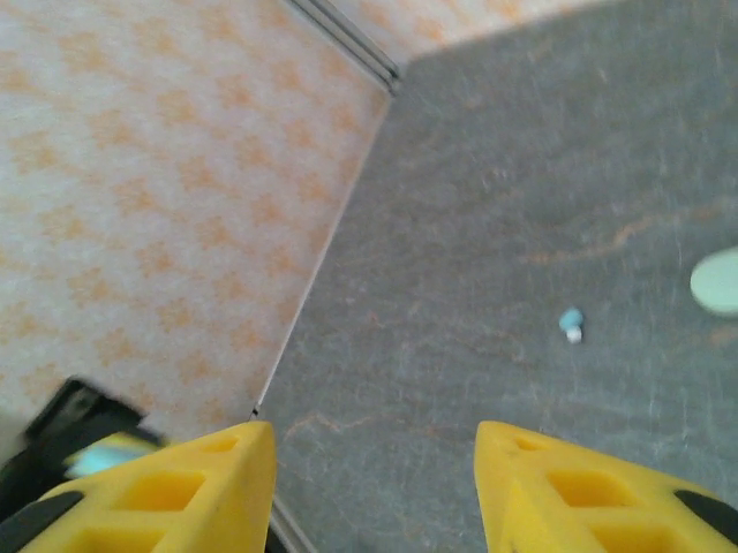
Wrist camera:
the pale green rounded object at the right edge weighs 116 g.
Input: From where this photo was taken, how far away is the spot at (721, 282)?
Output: 307 millimetres
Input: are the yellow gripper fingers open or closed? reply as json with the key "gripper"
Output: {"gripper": "open"}
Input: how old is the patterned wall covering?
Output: i can't tell its age from a photo.
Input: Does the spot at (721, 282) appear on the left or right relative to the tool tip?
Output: Right
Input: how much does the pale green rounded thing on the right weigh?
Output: it weighs 116 g.
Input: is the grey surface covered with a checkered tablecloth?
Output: no, it's bare
